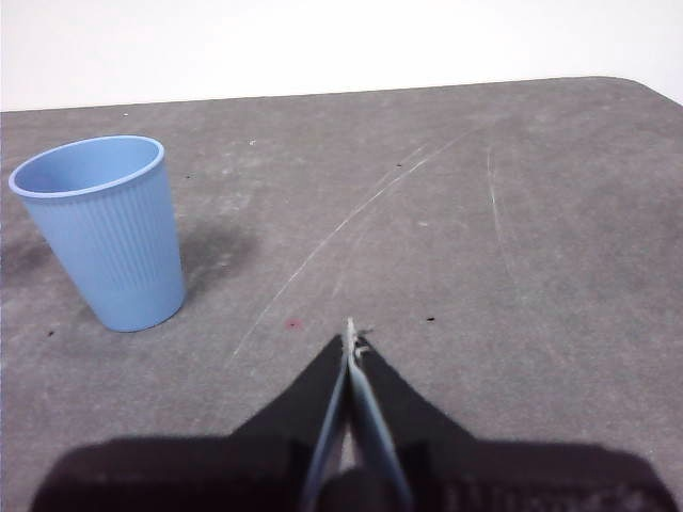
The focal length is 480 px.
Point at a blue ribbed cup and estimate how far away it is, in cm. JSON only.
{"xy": [96, 194], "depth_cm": 25.5}
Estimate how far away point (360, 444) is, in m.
0.105
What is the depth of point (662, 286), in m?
0.323
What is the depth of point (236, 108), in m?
0.689
